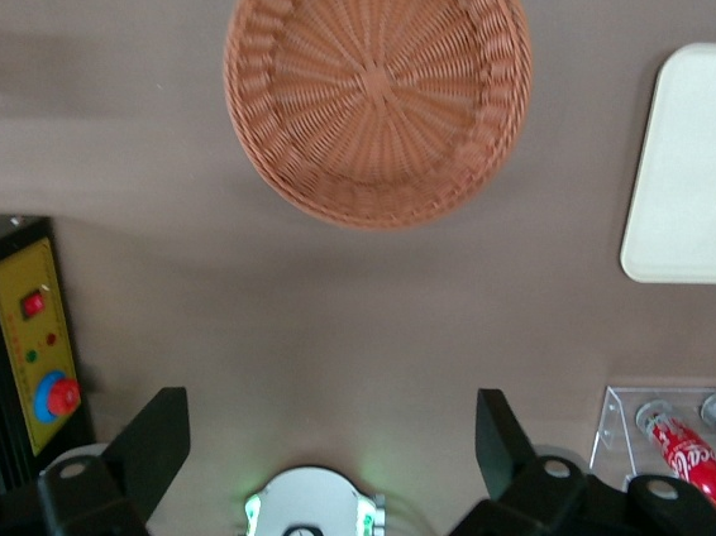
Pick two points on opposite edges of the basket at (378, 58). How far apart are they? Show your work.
True span ≈ 29.0 cm
Opposite edges: (224, 79), (530, 79)
Span in the image = 530 − 224 = 306 px
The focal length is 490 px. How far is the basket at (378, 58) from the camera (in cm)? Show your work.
Depth = focal length × true span / span in the image = 490 × 29.0 / 306 = 46.4 cm
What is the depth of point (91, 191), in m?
0.56
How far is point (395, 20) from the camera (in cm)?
48.7
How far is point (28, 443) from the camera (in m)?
0.53
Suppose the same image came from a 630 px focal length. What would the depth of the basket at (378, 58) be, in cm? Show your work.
Depth = focal length × true span / span in the image = 630 × 29.0 / 306 = 59.7 cm
